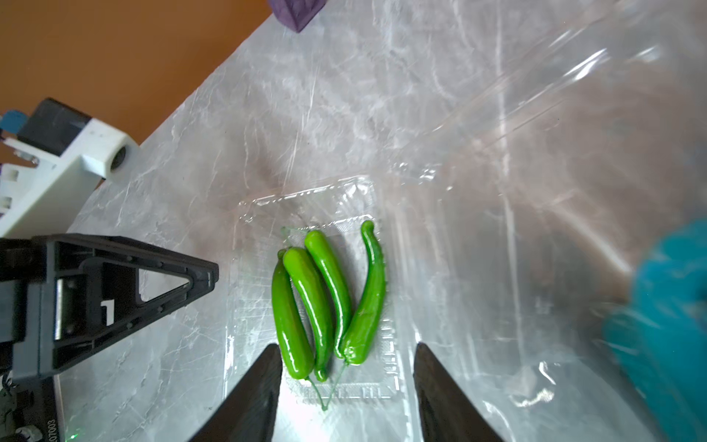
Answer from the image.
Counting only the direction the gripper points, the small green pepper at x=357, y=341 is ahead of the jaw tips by 0.065 m.
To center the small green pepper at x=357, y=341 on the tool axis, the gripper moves 0.007 m to the right and 0.073 m down.
